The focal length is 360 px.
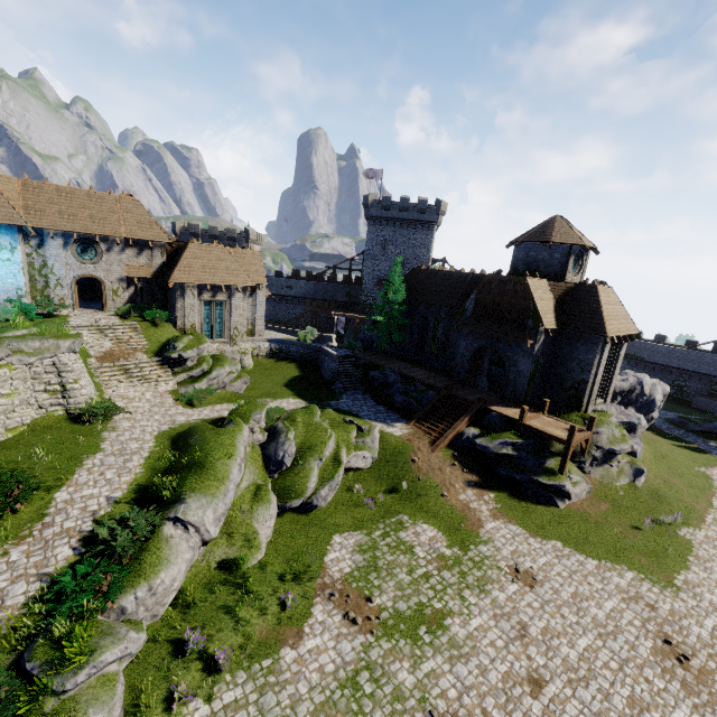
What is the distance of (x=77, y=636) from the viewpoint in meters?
9.27

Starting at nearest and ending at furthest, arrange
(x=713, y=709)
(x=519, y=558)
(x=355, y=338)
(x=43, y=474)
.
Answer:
(x=713, y=709)
(x=43, y=474)
(x=519, y=558)
(x=355, y=338)

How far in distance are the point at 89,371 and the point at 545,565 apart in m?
27.7

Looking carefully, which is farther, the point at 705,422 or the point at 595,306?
the point at 705,422

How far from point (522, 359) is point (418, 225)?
3261 cm

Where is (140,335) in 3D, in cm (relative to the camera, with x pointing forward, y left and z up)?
(2709, 1647, 174)

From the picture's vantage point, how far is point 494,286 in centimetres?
2680

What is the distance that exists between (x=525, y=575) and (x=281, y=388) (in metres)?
21.2

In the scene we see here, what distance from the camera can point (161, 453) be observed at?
17.3 m

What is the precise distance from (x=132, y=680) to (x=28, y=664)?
2.78 metres

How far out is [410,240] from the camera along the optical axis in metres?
52.3

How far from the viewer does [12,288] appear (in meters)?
23.2

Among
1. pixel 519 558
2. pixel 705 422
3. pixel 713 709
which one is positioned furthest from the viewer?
pixel 705 422

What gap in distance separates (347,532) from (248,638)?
6.42 metres

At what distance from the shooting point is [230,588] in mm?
13430

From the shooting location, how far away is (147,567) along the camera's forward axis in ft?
39.0

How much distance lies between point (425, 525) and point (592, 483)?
40.7 ft

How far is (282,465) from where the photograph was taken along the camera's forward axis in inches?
752

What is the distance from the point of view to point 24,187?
25250 millimetres

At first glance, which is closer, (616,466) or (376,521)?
(376,521)

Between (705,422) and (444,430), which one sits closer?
(444,430)

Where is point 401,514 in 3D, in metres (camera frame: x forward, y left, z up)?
(19.17, -2.31, -8.36)

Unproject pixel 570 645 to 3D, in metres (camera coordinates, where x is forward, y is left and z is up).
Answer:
(13.16, -7.79, -10.55)
